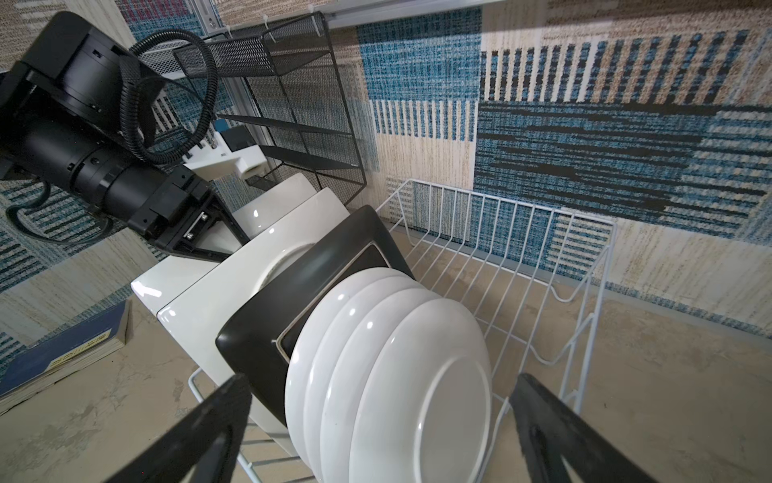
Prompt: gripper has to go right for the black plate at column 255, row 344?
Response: No

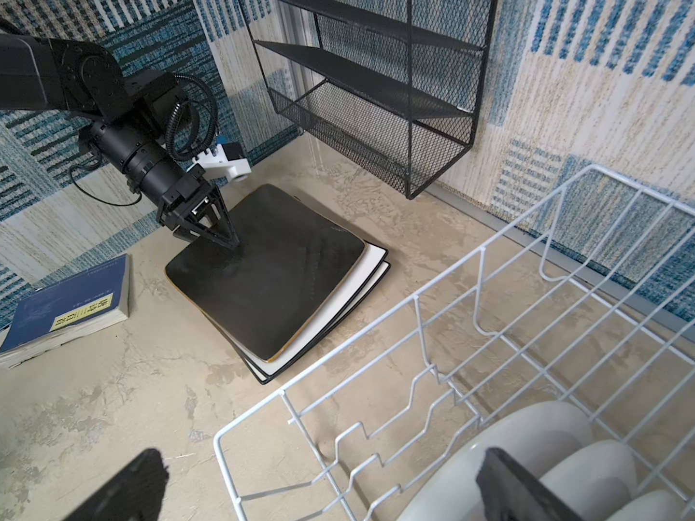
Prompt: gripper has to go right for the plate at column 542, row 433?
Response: Yes

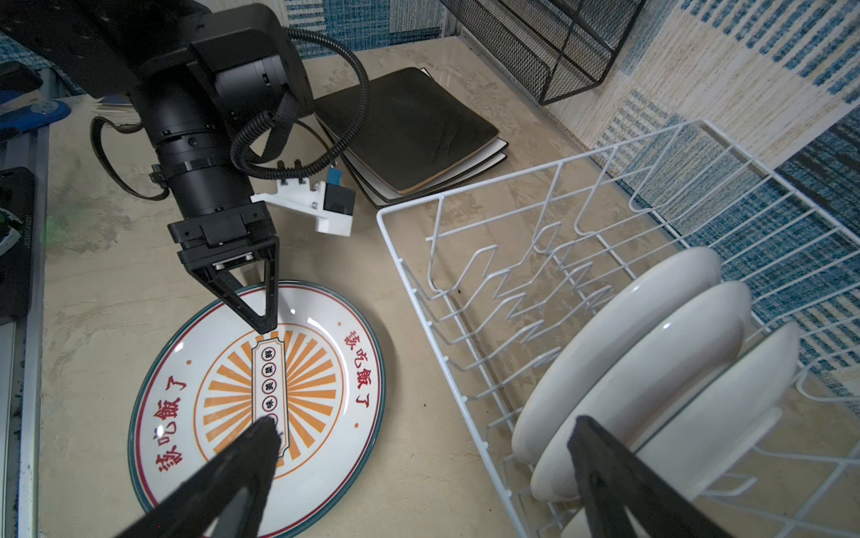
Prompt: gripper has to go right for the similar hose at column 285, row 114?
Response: No

